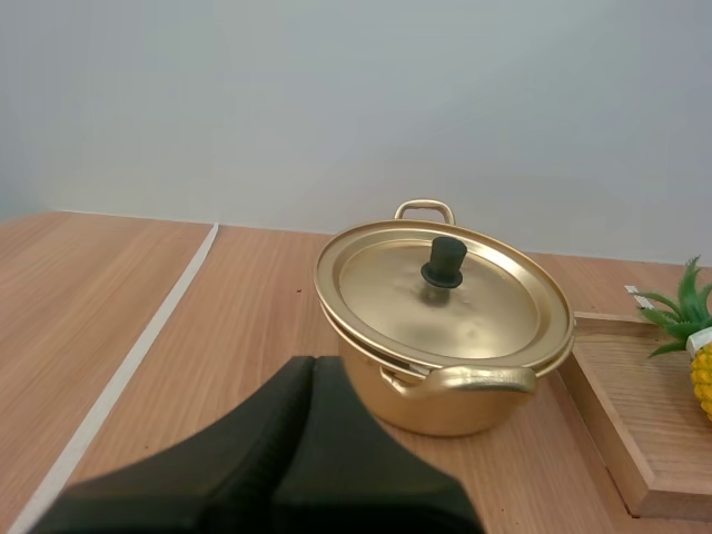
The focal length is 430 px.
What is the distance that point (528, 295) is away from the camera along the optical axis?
0.30 meters

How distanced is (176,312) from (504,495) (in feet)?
0.91

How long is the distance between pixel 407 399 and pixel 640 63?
1.276 feet

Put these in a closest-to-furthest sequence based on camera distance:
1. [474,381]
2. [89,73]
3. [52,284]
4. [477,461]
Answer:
[474,381] < [477,461] < [52,284] < [89,73]

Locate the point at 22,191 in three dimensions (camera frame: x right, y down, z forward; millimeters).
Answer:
(-386, -84, 484)

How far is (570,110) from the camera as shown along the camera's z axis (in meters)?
0.42

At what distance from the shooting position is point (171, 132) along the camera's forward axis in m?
0.44

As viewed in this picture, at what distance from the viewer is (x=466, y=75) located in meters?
0.41

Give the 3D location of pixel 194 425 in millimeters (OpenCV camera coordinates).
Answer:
(-105, 99, 266)

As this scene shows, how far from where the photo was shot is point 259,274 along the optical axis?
41.8 cm

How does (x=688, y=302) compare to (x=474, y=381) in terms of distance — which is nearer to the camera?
(x=474, y=381)

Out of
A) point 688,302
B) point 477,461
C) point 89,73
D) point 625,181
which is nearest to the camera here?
point 477,461

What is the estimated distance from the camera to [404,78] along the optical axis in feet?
1.35

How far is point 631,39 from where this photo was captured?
15.37 inches

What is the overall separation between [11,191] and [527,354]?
22.21 inches

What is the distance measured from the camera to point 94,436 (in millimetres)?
253

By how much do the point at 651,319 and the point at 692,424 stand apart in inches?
3.25

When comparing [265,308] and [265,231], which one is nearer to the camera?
[265,308]

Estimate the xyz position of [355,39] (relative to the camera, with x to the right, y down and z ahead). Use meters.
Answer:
(-0.008, -0.208, 0.394)

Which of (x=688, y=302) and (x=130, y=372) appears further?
(x=688, y=302)

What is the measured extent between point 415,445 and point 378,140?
299mm

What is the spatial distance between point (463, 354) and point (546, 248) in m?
0.32

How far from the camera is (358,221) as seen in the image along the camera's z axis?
49.5cm
